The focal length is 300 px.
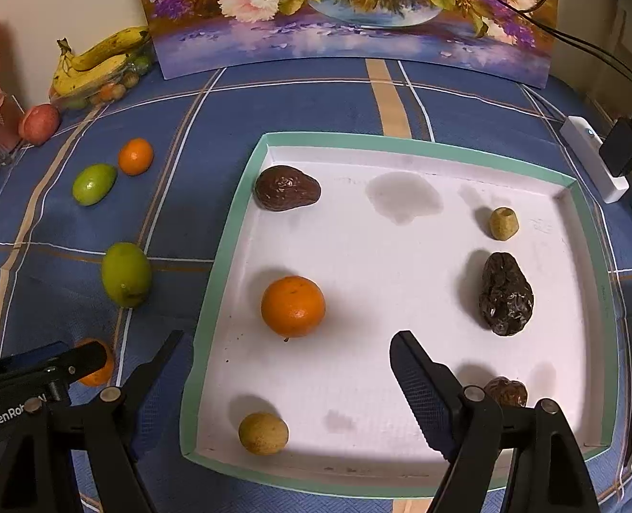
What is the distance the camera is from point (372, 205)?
0.700 ft

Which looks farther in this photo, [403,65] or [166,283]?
[403,65]

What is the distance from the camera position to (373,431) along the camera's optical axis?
0.147m

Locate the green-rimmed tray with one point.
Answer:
(222, 234)

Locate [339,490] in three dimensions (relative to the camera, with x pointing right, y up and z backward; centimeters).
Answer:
(1.5, -11.8, -11.4)

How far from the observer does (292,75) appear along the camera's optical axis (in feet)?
0.995

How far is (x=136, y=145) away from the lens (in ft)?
0.763

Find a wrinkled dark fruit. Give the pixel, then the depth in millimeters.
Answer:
[505,295], 147 millimeters

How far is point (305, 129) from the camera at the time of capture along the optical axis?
25.0 cm

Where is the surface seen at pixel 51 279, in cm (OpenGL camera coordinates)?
(-25.6, -2.3, -20.0)

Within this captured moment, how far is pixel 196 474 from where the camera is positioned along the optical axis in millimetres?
136

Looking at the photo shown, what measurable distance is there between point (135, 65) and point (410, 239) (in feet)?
1.520

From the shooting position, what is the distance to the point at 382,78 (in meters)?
0.290

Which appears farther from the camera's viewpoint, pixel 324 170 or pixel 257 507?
pixel 324 170

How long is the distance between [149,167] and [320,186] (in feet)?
0.571

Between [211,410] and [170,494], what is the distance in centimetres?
7.4

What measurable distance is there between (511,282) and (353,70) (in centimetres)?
29.3

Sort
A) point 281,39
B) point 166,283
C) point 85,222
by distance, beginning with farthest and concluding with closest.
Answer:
point 281,39, point 85,222, point 166,283

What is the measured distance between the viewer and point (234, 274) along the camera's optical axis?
18.8cm
